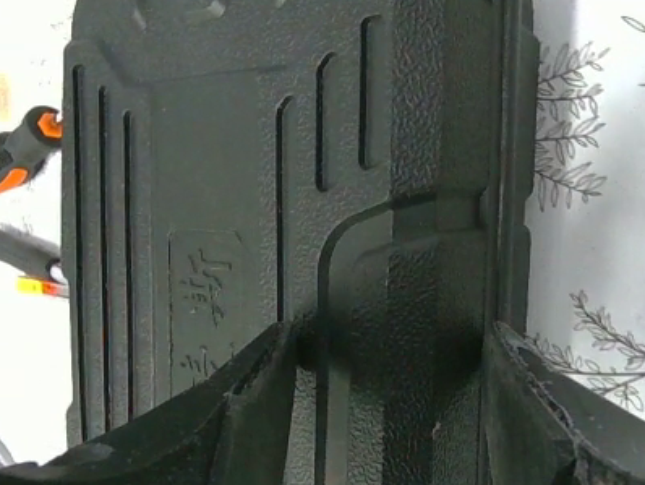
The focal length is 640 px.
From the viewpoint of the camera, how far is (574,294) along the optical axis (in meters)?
0.170

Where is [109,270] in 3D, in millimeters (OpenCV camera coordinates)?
(-64, 9, 200)

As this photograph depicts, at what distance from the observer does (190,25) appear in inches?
6.64

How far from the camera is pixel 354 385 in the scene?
138mm

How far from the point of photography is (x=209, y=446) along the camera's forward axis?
81mm

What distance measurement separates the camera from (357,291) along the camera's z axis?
0.448ft

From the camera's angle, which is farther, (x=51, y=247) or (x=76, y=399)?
(x=51, y=247)

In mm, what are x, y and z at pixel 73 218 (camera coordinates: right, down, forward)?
(-77, -7, 207)

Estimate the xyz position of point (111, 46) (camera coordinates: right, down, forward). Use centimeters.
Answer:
(-6.1, -5.7, 19.2)

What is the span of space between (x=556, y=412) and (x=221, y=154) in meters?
0.107

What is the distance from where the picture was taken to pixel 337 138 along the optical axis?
138mm

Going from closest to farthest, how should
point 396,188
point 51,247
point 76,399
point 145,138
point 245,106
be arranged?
point 396,188 < point 245,106 < point 145,138 < point 76,399 < point 51,247

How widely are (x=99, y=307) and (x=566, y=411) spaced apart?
0.154m

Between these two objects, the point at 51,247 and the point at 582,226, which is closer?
the point at 582,226

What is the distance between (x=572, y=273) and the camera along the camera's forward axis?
0.558 ft

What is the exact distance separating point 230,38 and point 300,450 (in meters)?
0.101

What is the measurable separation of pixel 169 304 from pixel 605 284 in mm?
120

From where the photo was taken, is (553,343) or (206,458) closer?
(206,458)

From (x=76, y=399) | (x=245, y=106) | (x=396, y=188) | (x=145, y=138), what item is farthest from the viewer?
(x=76, y=399)

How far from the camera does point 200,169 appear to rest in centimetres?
16.9

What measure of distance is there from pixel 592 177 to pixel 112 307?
0.145 m

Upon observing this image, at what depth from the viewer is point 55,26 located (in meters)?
0.379
